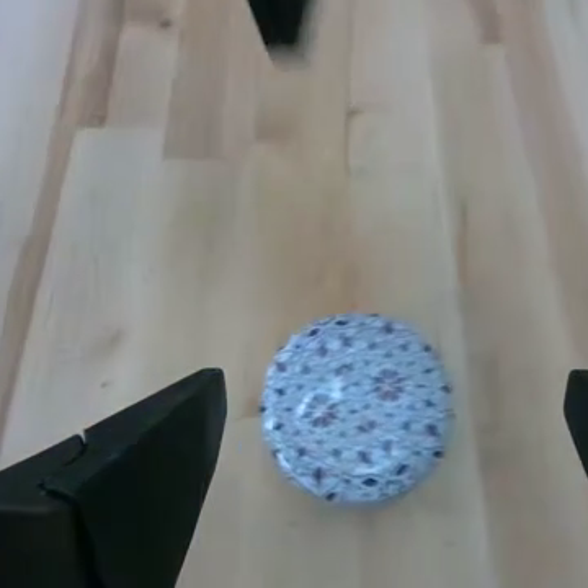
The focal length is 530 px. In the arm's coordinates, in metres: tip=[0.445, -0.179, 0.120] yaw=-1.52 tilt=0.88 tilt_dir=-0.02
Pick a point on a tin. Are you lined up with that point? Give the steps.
Tin: pixel (355, 405)
Going straight down, the gripper lands at: (369, 456)
Gap right in the image ≈ -0.004 m
Gap up in the image ≈ 0.015 m
Image right, in the arm's axes = (cos(yaw), sin(yaw)) = (cos(-1.52), sin(-1.52)) = (0.051, -0.999)
Image up, in the arm's axes = (-sin(yaw), cos(yaw)) = (0.999, 0.051)
Move = gap right × image right + gap up × image up = -0.004 × (0.051, -0.999) + 0.015 × (0.999, 0.051) = (0.015, 0.005) m
Target = tip + move = (0.445, -0.179) + (0.015, 0.005) = (0.460, -0.174) m
Distance to move = √(0.015² + 0.005²) = 0.016 m
Lined up (within 0.02 m)? 0.016 < 0.02, so yes
